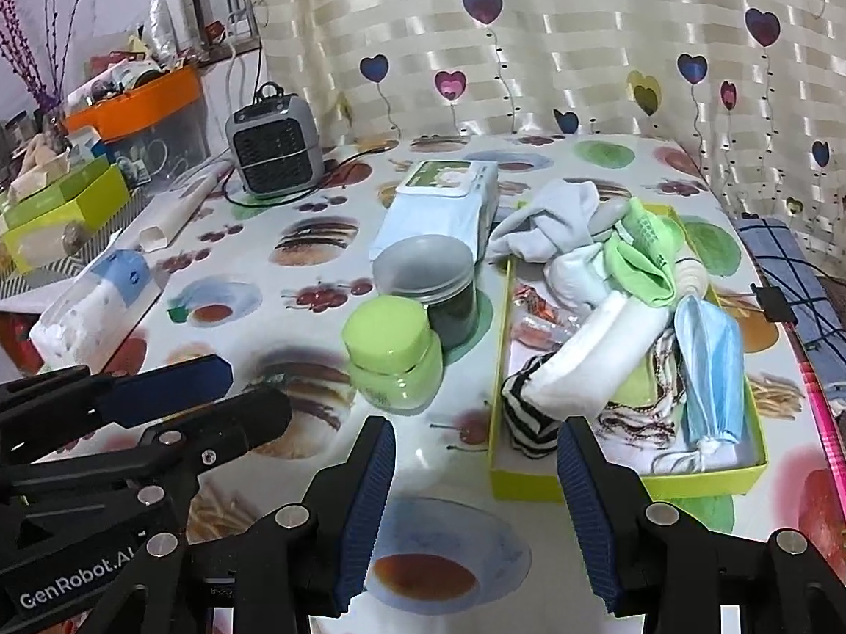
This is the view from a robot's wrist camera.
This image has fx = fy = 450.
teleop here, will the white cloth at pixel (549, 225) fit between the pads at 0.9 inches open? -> No
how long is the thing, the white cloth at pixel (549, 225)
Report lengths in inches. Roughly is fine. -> 3
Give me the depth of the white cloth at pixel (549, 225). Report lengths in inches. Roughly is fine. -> 12
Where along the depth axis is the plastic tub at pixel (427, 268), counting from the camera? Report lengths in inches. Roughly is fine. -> 12
